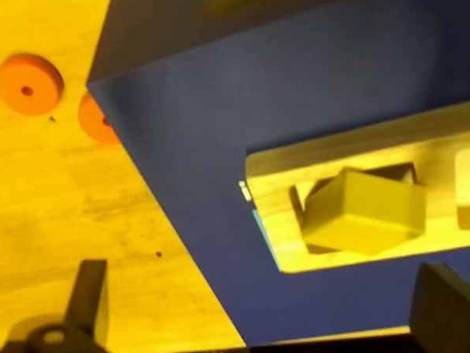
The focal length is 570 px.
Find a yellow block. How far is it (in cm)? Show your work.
Location: (368, 211)
Edge pixels: (304, 206), (425, 219)
Size in pixels = √((425 − 304)² + (219 − 206)²) = 122 px
Physical size ≈ 3.8 cm
Distance from the camera = focal length × physical size / size in pixels = 570 × 3.8 / 122 = 17.8 cm
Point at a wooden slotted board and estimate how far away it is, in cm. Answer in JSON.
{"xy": [441, 190], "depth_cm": 18.7}
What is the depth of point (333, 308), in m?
0.266
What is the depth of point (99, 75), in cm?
18.6
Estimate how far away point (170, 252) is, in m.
0.450
